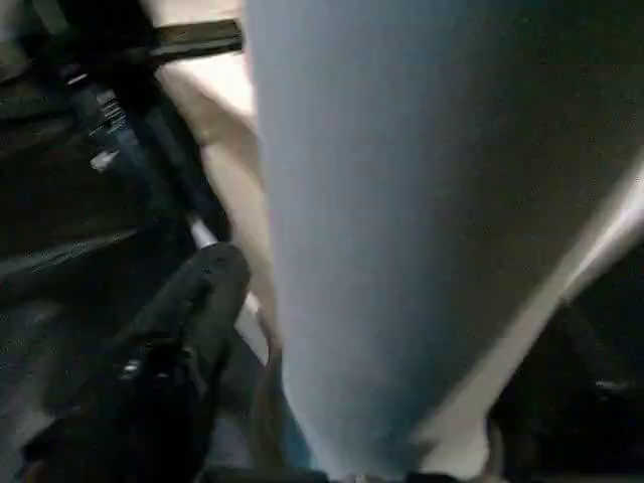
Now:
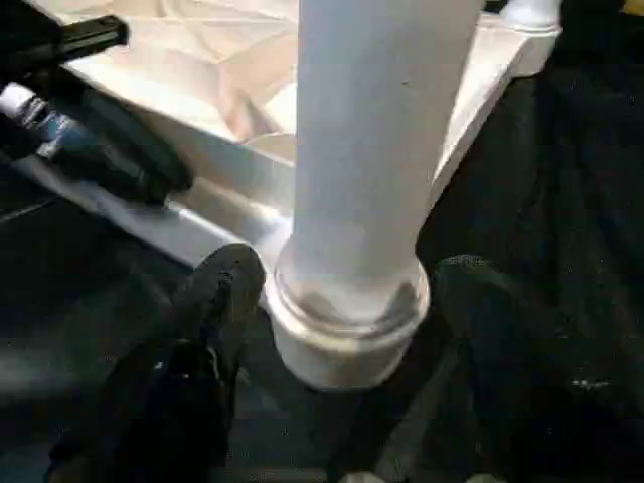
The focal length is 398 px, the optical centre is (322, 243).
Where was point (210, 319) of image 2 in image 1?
on the gripper
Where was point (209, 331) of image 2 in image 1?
on the gripper
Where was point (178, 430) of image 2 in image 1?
on the gripper
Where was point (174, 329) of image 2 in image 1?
on the gripper
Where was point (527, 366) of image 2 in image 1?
on the gripper
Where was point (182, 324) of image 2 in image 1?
on the gripper
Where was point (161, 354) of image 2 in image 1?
on the gripper
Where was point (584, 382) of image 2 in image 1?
on the gripper
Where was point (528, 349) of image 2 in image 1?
on the gripper
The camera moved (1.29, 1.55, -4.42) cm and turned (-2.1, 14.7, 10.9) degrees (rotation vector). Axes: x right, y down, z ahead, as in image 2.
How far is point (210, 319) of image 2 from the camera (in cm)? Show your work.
In image 1: it moves with the camera, so can't triangulate
Depth by eye ≈ 7.6 cm
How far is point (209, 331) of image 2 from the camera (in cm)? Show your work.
In image 1: it moves with the camera, so can't triangulate
Depth by eye ≈ 7.4 cm
